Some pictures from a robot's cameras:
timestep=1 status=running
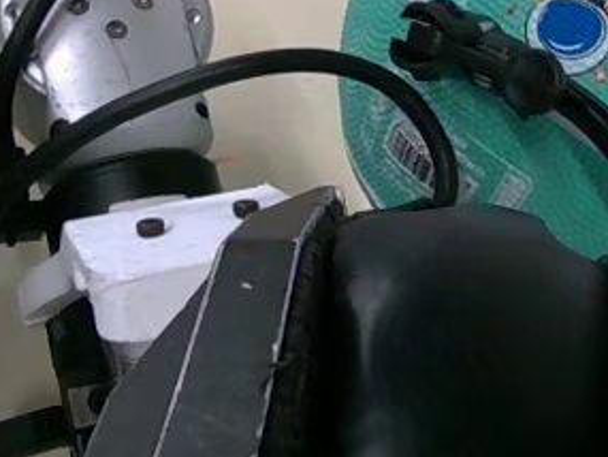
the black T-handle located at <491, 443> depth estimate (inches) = 2.8
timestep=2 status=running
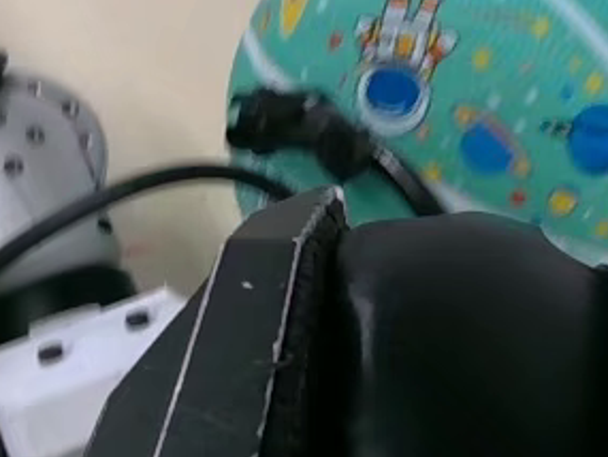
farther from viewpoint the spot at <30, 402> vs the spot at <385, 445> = spot at <30, 402>
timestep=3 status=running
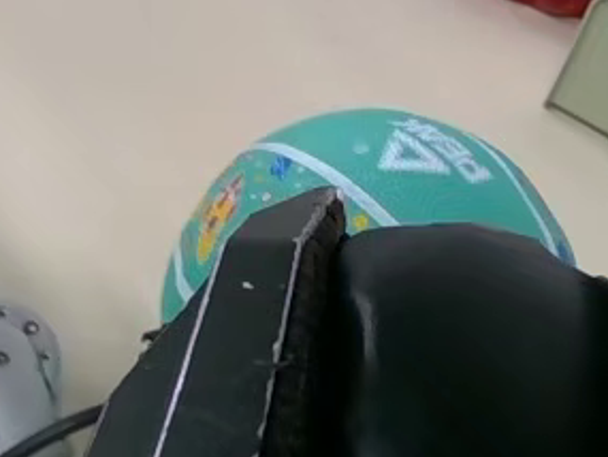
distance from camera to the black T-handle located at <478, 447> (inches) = 2.7
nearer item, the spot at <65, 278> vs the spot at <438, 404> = spot at <438, 404>
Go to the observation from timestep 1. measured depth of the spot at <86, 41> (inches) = 9.1
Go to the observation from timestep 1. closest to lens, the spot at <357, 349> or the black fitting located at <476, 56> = spot at <357, 349>
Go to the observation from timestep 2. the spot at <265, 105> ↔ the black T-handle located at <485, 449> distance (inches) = 6.5
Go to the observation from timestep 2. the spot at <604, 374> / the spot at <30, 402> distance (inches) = 6.1
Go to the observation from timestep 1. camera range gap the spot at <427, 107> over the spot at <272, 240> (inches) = 4.6
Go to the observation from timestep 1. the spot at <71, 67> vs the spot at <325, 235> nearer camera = spot at <325, 235>
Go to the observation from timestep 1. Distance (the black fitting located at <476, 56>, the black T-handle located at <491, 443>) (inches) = 5.0
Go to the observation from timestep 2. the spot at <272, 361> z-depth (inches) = 2.6
